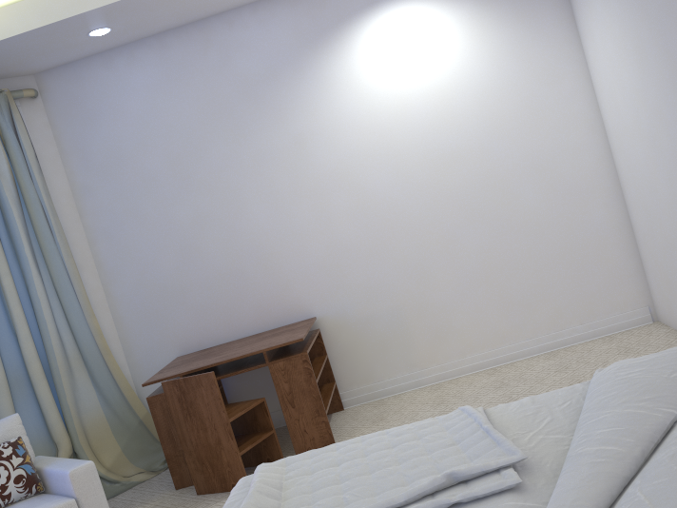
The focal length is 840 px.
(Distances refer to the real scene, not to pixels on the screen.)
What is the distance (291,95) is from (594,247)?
202cm

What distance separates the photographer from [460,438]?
212 cm

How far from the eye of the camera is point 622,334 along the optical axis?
16.2 ft

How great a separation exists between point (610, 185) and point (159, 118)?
8.94 feet

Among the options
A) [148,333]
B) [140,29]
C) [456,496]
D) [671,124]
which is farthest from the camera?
[148,333]

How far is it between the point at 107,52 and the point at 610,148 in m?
3.05

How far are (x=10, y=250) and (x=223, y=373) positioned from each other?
57.7 inches

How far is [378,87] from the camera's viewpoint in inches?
197

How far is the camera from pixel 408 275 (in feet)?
16.7

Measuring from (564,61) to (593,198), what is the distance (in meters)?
0.82

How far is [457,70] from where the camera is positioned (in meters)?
4.97

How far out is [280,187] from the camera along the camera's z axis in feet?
16.7

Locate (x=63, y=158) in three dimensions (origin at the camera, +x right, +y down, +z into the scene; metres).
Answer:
(-1.69, -0.58, 5.17)

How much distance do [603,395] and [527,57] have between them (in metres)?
3.27

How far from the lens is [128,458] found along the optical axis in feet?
16.4

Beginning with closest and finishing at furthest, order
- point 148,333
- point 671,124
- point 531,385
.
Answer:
point 671,124 < point 531,385 < point 148,333

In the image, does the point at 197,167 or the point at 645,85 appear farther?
the point at 197,167

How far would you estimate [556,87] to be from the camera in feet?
16.2

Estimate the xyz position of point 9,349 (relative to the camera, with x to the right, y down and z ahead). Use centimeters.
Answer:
(-186, 54, 475)

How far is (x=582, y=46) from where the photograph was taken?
16.1 feet

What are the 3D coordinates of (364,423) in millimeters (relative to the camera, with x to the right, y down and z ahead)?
(146, 948, 4684)

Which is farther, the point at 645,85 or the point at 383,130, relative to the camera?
the point at 383,130

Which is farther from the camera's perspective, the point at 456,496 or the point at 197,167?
the point at 197,167
